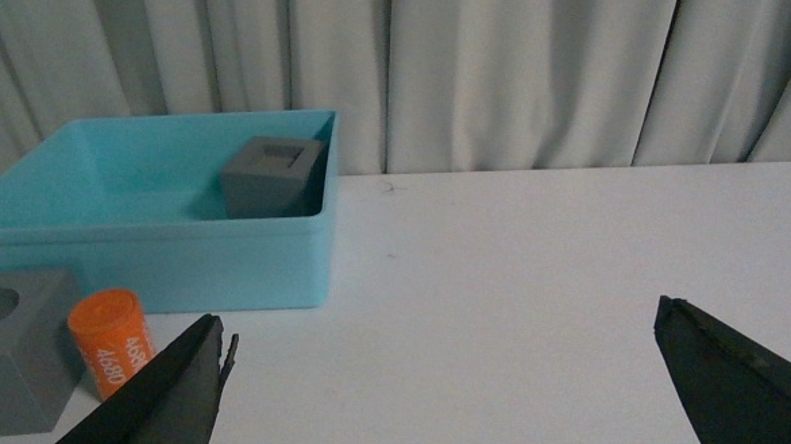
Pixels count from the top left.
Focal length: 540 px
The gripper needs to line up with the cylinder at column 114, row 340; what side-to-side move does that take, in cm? Close to 18.4 cm left.
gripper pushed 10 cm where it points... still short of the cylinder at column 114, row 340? yes
